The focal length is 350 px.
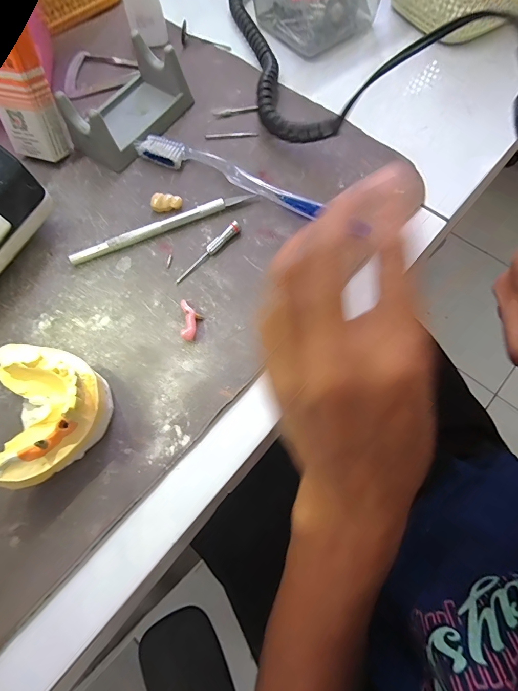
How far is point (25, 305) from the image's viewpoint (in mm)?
242

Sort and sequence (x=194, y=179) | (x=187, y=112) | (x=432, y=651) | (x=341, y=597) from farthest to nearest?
(x=187, y=112) → (x=194, y=179) → (x=432, y=651) → (x=341, y=597)

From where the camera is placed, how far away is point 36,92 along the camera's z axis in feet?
0.813

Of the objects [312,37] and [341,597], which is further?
[312,37]

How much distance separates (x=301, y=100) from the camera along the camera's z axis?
301 mm

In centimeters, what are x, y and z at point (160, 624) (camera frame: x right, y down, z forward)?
(-9.1, 25.9, 32.8)

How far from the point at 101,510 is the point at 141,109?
30.8 centimetres

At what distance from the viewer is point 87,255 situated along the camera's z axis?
0.246m

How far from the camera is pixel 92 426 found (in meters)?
0.190

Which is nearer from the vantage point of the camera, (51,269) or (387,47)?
(51,269)

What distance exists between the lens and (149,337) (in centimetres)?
23.0

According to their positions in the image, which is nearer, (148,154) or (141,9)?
(148,154)

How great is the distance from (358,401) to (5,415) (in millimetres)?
209

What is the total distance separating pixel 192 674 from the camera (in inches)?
12.18

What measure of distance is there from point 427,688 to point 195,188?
14.85 inches

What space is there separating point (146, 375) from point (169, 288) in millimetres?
62

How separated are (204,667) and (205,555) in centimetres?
16.2

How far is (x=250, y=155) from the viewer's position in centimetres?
28.4

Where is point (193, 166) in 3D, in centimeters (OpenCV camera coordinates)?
(-5.1, -14.1, 27.8)

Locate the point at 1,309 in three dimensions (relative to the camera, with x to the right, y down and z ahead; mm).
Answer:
(-176, -25, 241)

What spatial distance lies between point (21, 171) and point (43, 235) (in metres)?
0.048

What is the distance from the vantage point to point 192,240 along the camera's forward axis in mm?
255

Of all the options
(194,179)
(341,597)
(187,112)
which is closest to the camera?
(341,597)
